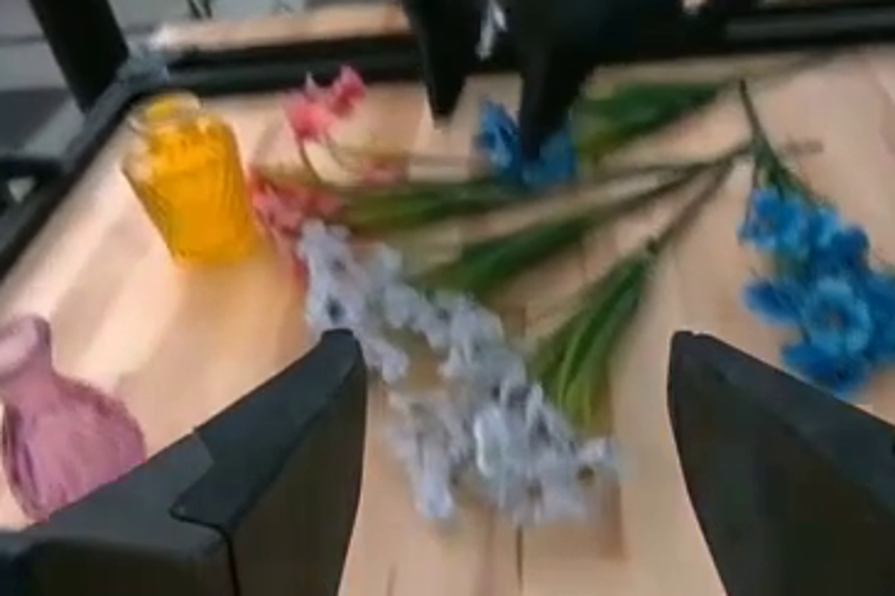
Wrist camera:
<question>Suppose a half-photo thumbnail must exclude the pink vase near 74,447. Which half, right or left, should it show?</question>
<answer>right</answer>
<question>Sorting the yellow vase near 182,158 and the pink vase near 74,447 by pixel row counted from the top, smallest first, which ends up first in the list: the yellow vase near 182,158 or the pink vase near 74,447?</question>
<answer>the yellow vase</answer>
<question>If the right side of the image is trimmed away right up to the gripper, is the yellow vase near 182,158 removed?</question>
<answer>no</answer>
